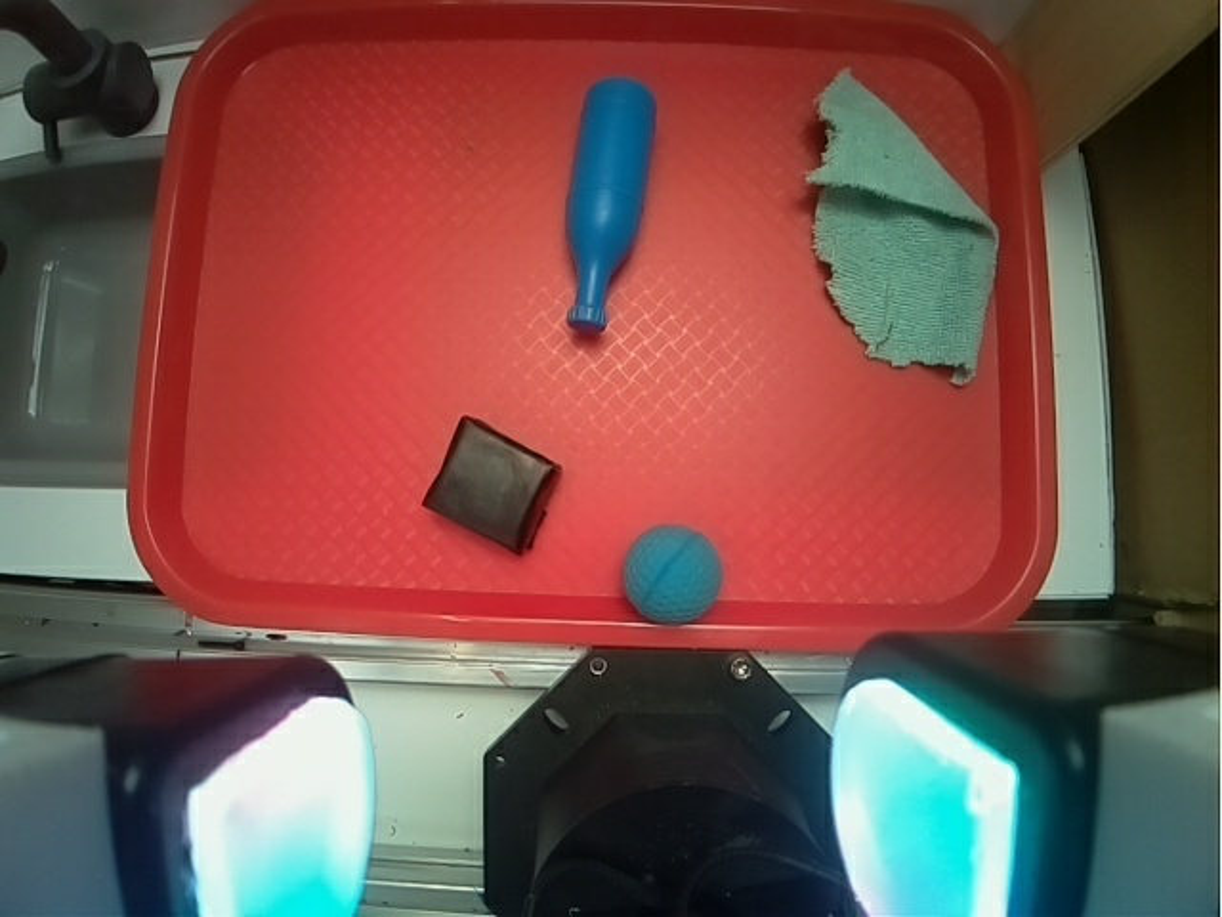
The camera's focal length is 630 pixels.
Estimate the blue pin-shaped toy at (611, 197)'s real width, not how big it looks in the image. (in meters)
0.032 m
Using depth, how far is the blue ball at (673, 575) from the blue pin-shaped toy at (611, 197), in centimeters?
16.2 cm
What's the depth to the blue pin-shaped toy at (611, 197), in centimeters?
26.8 cm
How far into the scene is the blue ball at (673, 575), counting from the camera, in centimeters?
25.4 cm
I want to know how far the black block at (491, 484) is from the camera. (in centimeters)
25.9 cm
